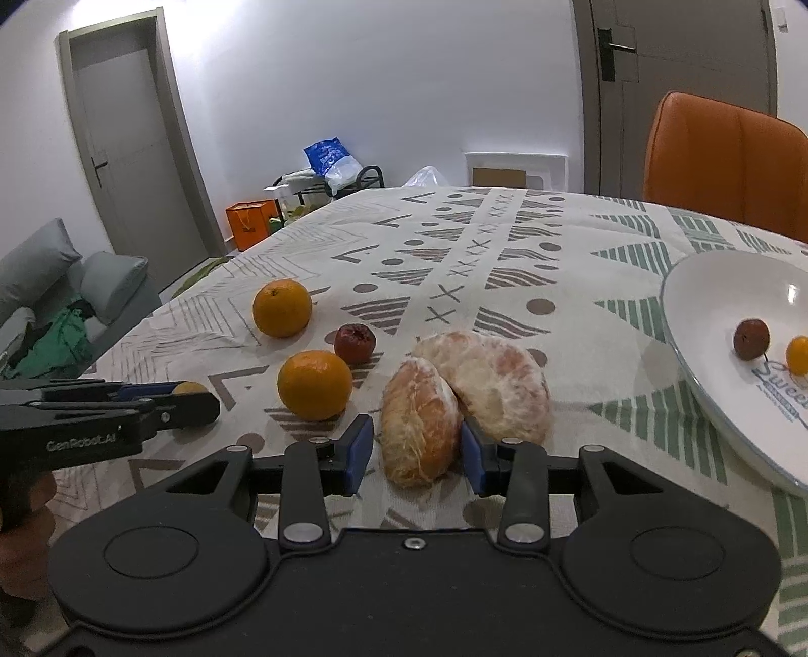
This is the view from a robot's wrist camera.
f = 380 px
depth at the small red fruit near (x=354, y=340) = 21 cm.
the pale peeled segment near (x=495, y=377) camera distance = 17 cm.
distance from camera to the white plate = 18 cm.
